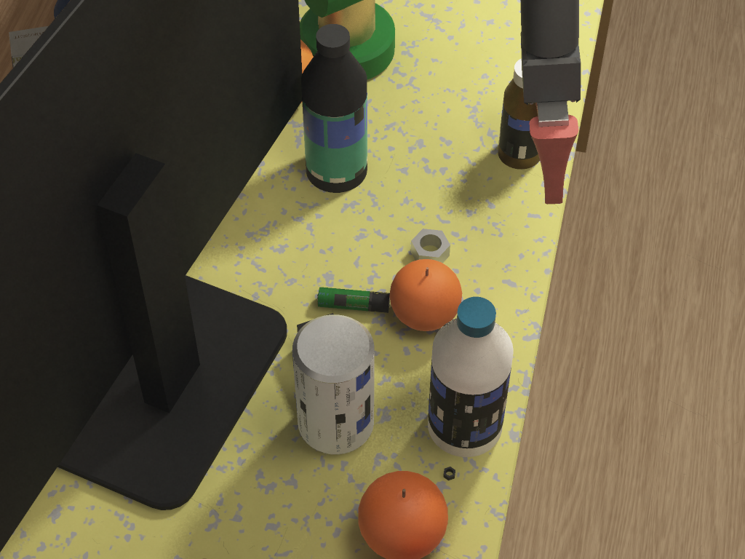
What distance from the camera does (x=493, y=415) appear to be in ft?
3.889

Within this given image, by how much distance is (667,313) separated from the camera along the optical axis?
2267 mm

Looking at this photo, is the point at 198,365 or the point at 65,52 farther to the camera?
the point at 198,365

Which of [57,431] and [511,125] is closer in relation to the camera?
[57,431]

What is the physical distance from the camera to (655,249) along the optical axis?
92.22 inches

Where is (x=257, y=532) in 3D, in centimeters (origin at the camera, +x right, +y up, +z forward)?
(-9.5, -20.9, 118.6)

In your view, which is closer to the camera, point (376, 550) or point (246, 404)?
point (376, 550)

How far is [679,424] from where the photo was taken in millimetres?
2146

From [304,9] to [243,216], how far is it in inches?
11.52

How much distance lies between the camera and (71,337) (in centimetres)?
107.1

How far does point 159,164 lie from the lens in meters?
1.055

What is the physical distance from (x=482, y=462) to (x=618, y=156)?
1331mm

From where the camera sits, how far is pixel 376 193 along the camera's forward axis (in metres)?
1.403

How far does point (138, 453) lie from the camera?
1.219m

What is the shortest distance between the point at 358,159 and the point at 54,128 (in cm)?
48.1

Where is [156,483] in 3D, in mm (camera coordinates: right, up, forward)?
(-181, -171, 1202)

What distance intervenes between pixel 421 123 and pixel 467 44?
0.407 feet
